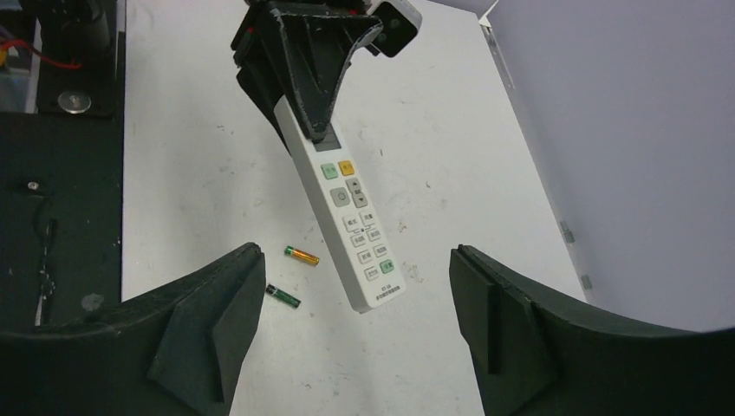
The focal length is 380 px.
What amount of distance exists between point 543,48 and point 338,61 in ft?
2.257

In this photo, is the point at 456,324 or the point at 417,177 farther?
the point at 417,177

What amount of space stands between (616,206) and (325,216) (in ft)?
2.061

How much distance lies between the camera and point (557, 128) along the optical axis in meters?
0.756

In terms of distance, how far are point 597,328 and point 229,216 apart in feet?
1.428

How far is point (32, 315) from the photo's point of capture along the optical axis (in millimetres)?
337

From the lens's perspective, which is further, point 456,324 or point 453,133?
point 453,133

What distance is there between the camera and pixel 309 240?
48.5 centimetres

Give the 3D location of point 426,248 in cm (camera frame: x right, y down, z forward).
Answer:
(9.1, 6.1, 55.9)

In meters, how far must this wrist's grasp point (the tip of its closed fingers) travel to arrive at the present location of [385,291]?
0.093

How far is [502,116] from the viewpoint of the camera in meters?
0.779

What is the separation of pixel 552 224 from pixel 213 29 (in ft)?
2.195

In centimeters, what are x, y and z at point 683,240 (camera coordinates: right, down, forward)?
(48.6, 5.1, 56.7)

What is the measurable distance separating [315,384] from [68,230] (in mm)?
304

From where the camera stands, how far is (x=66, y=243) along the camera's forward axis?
0.371 m

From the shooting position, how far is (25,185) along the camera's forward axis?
0.373 metres

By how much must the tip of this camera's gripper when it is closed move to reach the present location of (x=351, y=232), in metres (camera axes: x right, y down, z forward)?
(-0.005, -0.003, 0.084)

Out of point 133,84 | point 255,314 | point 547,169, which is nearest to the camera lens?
point 255,314

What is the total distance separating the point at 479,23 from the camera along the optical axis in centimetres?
88.5

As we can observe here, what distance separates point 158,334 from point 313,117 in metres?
0.185

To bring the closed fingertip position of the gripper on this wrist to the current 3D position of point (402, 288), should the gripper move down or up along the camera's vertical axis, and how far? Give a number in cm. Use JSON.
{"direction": "down", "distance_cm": 3.4}

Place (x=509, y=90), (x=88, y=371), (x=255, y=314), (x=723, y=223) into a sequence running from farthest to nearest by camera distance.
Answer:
(x=509, y=90)
(x=723, y=223)
(x=255, y=314)
(x=88, y=371)

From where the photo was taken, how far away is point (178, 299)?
0.292 feet

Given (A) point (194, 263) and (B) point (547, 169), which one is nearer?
(A) point (194, 263)

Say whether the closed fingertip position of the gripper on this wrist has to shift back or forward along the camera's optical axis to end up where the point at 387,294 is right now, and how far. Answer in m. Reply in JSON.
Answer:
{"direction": "forward", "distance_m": 0.085}

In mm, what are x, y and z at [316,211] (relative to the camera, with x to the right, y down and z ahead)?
(-31, 3, 241)

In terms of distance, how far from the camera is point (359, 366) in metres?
0.447
